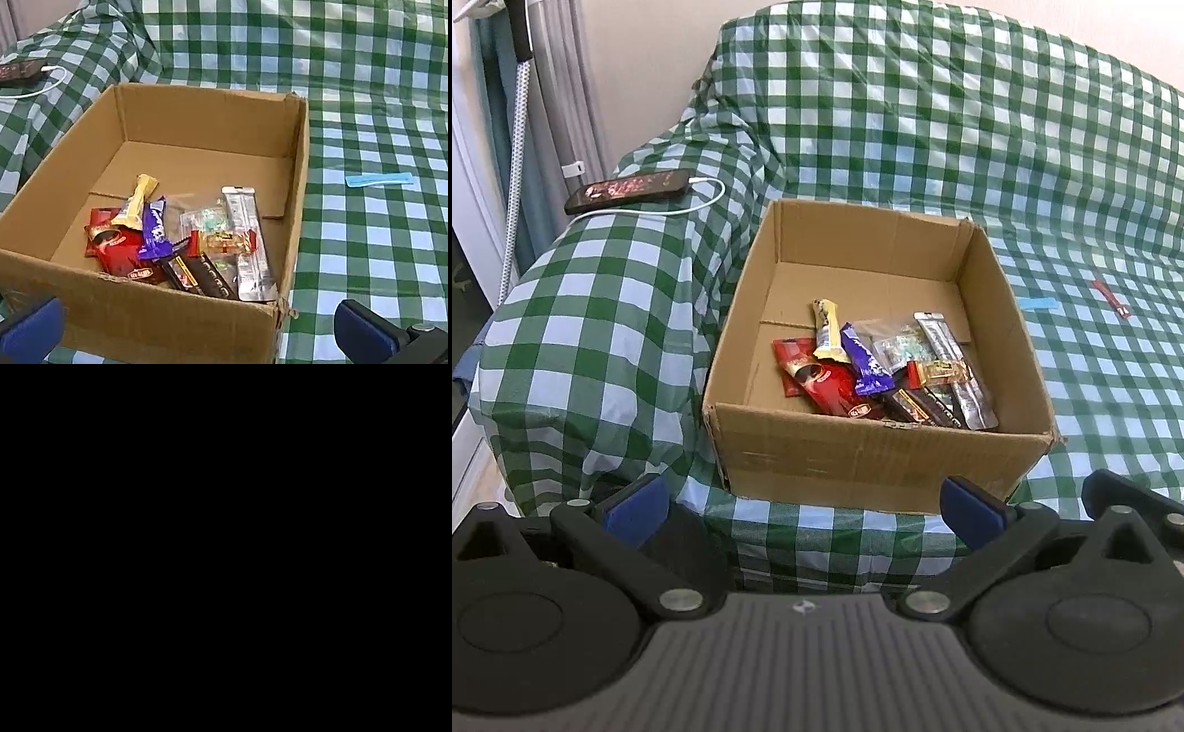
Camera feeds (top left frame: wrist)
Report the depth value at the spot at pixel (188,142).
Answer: roughly 641 mm
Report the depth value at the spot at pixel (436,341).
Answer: roughly 80 mm
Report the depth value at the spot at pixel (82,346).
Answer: roughly 396 mm
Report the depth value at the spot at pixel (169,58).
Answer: roughly 849 mm
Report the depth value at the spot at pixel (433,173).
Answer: roughly 621 mm
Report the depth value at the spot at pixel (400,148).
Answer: roughly 677 mm
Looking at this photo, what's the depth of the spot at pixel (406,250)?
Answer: roughly 501 mm
